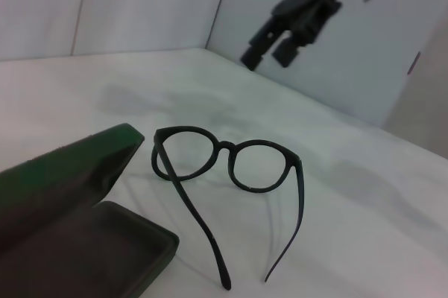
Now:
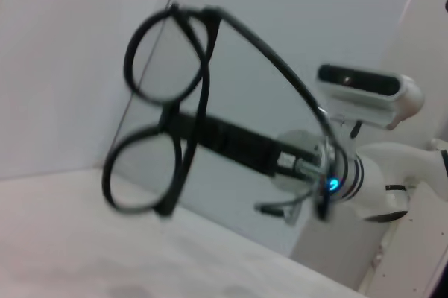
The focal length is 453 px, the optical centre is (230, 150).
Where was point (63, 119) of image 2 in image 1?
out of view
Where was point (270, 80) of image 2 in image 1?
out of view
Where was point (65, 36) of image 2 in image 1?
out of view
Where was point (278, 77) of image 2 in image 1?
out of view
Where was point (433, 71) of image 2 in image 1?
out of view
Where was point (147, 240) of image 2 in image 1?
[246, 104]
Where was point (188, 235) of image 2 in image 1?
[283, 103]
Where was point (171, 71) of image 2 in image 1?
out of view
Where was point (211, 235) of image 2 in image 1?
[303, 105]
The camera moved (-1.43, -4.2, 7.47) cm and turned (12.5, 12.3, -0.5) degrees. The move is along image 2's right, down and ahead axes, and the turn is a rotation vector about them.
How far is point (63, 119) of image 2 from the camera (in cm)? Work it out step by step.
Same point in image 1: out of view, so can't triangulate
Depth ≈ 69.1 cm
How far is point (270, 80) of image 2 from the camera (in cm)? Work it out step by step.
Same point in image 1: out of view, so can't triangulate
Depth ≈ 81.0 cm
